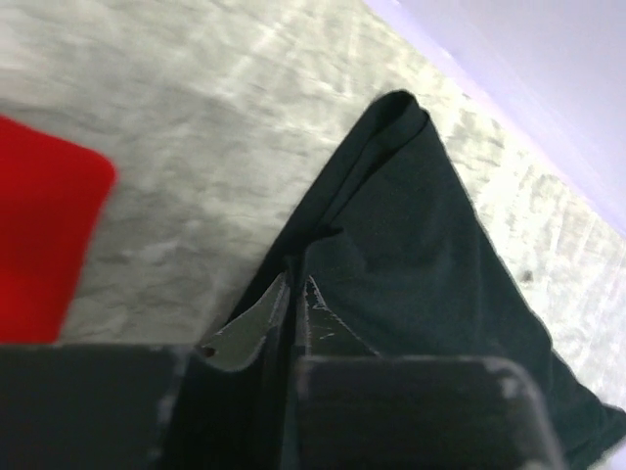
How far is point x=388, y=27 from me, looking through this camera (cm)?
The camera is 17.3 cm from point x=388, y=27.
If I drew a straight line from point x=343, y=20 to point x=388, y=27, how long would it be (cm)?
That's roughly 2.7 cm.
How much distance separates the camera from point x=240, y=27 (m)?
I'd say 0.132 m.
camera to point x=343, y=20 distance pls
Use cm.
It's 15.8 cm away.
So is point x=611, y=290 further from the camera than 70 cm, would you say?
Nope
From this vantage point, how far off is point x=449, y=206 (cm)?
About 22.6 cm from the camera.
